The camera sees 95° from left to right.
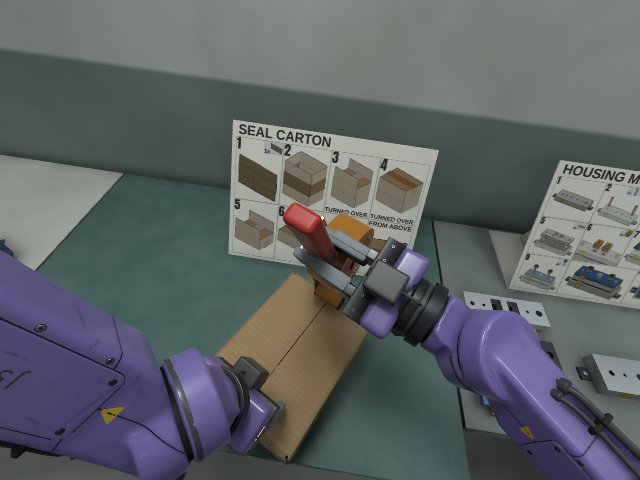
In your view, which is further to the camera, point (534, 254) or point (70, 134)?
point (70, 134)

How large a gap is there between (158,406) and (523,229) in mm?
950

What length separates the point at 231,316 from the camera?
609mm

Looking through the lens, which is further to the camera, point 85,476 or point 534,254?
point 85,476

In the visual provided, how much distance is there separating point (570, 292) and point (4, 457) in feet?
6.124

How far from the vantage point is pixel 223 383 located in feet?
0.857

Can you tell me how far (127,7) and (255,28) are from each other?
244mm

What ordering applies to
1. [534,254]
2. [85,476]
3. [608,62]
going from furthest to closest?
[85,476] → [534,254] → [608,62]

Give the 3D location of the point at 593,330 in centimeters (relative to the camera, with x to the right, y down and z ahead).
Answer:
(60.9, 20.2, 65.5)

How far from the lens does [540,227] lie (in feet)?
2.124

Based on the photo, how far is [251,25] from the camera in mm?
546

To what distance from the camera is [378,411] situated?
1.703 ft

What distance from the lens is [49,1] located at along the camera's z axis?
56.0 cm

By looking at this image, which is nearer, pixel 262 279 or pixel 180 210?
pixel 262 279

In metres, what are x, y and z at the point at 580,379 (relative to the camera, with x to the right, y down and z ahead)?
(0.517, 0.277, 0.583)

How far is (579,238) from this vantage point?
0.649m

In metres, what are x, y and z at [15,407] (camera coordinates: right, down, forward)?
(-0.143, 0.079, 0.138)

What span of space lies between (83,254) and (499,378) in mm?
821

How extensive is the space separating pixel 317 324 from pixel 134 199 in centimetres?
63.4

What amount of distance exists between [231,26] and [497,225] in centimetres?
81.3

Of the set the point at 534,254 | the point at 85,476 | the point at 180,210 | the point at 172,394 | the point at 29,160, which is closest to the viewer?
the point at 172,394

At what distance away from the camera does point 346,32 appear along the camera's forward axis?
1.753 ft

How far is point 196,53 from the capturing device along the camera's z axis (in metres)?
0.596
